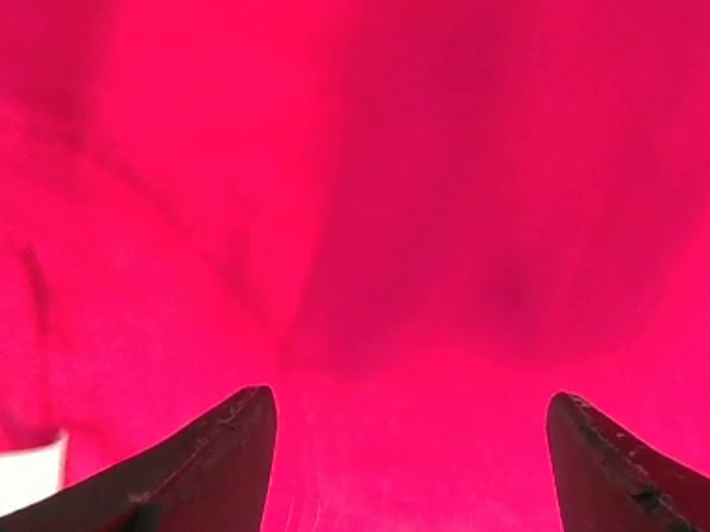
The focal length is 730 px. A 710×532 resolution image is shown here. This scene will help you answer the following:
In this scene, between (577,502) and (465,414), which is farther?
(465,414)

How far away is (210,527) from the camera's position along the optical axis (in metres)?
0.105

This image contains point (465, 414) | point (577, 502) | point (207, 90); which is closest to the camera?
point (577, 502)

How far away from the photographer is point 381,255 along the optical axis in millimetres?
152

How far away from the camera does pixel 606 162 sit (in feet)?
0.448

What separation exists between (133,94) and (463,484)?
114 mm

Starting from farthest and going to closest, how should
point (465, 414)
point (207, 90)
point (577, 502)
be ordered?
point (465, 414)
point (207, 90)
point (577, 502)

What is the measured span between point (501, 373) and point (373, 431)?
3.4 cm

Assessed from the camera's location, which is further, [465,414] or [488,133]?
[465,414]

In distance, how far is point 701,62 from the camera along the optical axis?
126mm

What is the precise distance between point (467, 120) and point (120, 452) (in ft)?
0.385

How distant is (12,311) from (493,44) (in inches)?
4.71

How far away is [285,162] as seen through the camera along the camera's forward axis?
14.7 centimetres

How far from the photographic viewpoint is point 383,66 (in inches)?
5.34

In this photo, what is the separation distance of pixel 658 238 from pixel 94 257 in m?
0.118

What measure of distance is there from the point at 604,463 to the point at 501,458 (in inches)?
2.64

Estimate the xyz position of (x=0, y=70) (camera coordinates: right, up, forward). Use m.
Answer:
(-0.067, 0.037, 0.147)

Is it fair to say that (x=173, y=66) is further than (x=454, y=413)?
No

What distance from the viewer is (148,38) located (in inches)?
5.52

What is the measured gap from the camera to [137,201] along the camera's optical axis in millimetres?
155

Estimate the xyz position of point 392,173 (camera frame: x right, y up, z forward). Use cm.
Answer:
(0.8, 1.8, 14.4)

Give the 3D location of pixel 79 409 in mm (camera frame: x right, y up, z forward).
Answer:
(-66, -35, 179)

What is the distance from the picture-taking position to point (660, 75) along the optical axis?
128 mm
